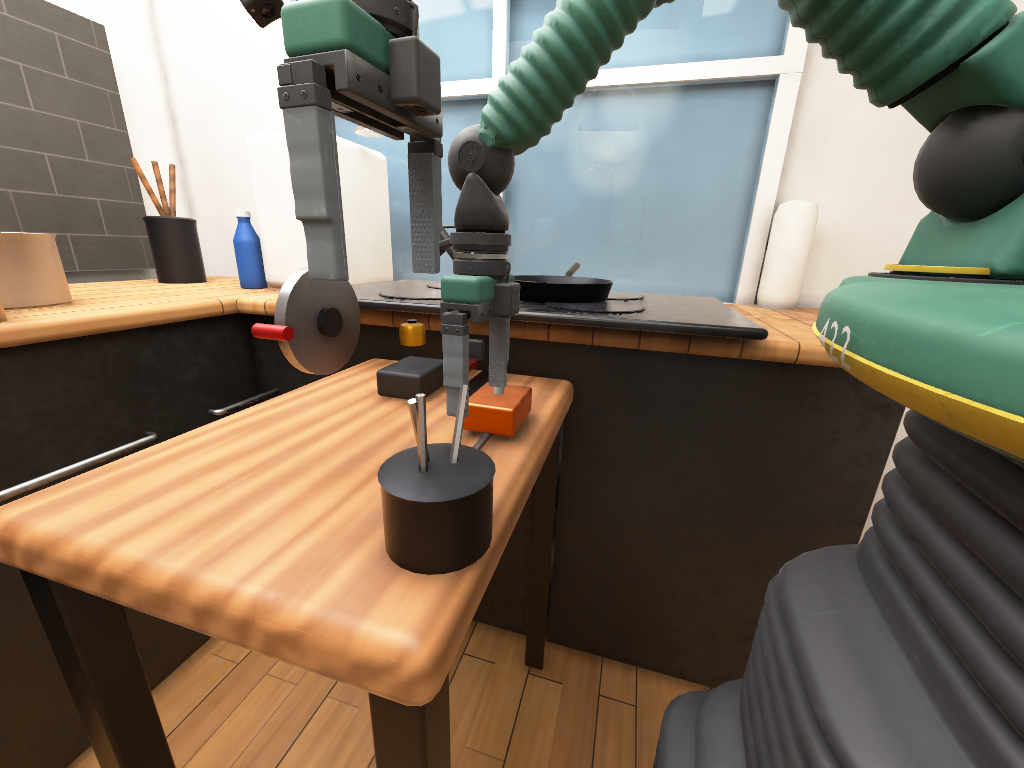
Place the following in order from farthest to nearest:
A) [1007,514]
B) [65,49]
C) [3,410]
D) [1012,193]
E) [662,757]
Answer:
[65,49]
[3,410]
[662,757]
[1012,193]
[1007,514]

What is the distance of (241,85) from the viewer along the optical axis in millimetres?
1578

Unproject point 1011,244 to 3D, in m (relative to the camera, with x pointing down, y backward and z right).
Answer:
(-0.112, -0.335, 0.402)

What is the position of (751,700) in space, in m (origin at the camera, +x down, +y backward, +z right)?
(0.318, -0.419, 0.241)

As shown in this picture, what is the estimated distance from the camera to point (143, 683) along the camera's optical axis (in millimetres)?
525

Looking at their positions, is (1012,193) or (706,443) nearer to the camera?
(1012,193)

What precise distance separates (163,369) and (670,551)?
1.23 m

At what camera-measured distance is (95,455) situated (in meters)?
0.78

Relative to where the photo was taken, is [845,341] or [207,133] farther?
[207,133]

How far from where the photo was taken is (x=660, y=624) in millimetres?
1039

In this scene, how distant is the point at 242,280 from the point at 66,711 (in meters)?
1.05

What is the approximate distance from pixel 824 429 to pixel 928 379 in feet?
2.41

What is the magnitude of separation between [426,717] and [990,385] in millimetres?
397

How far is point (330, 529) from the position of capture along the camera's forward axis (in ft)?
1.31

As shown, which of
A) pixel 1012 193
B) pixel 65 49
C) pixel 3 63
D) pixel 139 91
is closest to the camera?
pixel 1012 193

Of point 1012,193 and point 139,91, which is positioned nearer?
point 1012,193

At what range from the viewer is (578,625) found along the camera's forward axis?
1112 millimetres

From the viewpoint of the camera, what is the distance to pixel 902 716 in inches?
10.88

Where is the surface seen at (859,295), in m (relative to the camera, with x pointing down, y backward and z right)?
(-0.061, -0.286, 0.239)

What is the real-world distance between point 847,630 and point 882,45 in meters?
0.48

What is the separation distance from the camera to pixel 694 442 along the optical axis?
0.88 meters

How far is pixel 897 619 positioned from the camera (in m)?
0.33

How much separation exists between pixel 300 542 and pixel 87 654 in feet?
1.08
